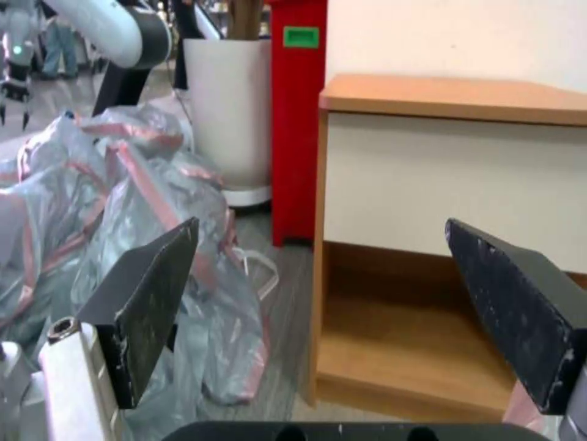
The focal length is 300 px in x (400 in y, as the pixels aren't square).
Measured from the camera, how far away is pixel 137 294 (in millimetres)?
81

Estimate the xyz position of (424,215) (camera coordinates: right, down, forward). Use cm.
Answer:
(17.9, -0.3, 40.7)

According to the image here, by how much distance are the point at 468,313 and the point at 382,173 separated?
0.432 meters

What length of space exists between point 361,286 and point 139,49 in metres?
0.954

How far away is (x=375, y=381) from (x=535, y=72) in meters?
0.558

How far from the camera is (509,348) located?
87mm

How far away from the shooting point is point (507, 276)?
0.088 meters

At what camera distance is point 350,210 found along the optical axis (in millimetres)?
425

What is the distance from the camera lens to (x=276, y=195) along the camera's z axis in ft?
3.076

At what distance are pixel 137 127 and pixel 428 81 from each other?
2.377 feet

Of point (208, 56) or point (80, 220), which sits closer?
point (80, 220)

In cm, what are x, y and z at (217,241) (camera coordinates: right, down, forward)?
(-19.2, 4.3, 76.5)

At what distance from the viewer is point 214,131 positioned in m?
1.000

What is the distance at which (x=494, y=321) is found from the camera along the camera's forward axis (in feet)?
0.307

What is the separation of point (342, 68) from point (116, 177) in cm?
51.6

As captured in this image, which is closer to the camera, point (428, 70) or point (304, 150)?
point (428, 70)

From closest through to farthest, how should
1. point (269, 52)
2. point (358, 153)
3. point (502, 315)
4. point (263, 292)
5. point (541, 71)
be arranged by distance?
point (502, 315), point (358, 153), point (541, 71), point (263, 292), point (269, 52)

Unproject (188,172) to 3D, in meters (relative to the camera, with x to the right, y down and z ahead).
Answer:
(-0.321, -0.108, 0.926)

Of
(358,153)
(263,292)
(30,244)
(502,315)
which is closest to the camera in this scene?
(502,315)

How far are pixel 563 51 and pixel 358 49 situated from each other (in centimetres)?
39.2

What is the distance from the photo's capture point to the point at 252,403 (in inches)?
22.38

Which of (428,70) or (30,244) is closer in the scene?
(30,244)

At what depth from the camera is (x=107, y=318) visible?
0.242 ft
